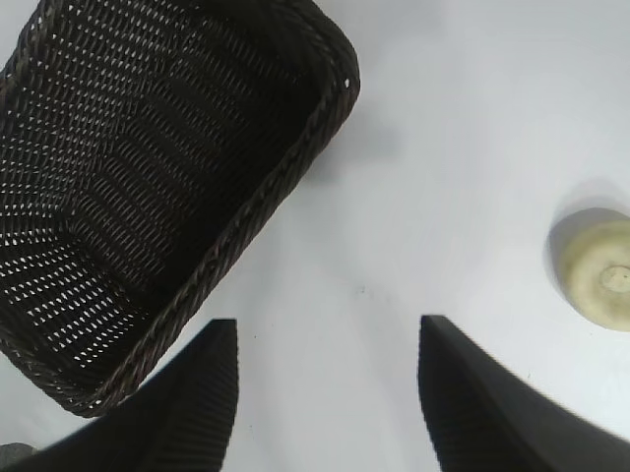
Distance from the surface at (126, 326) to the surface at (114, 101), in cm? No need to be exact. Write numbers in words. Answer: Sixteen centimetres
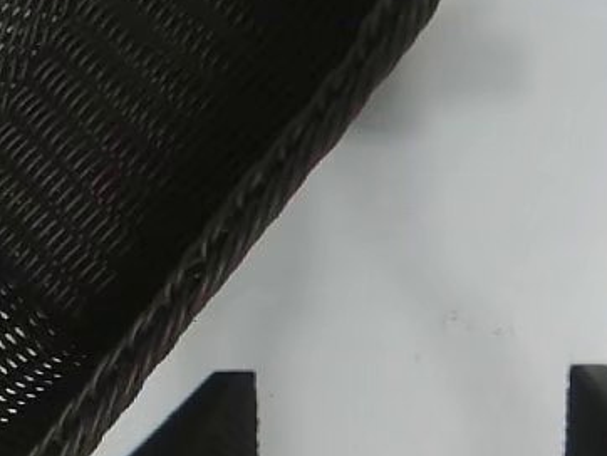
Distance from the surface at (466, 373) to the surface at (103, 225), in cm? No need to be exact. Write numbers in words. Answer: Sixteen centimetres
